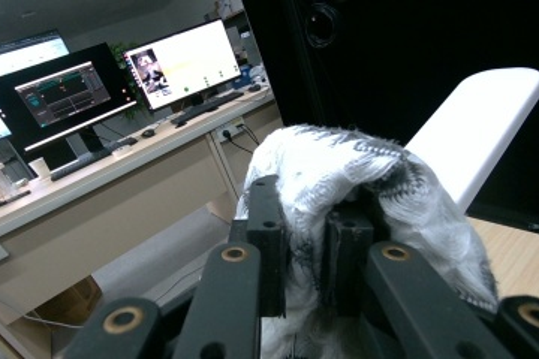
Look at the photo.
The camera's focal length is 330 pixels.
Would the monitor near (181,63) be on the right or left hand side of a person looking over the camera's shoulder?
Answer:
Left.
Which half, top or bottom, does the monitor occupy after the frame is given a three-quarter turn clockwise?
Answer:
Bottom.
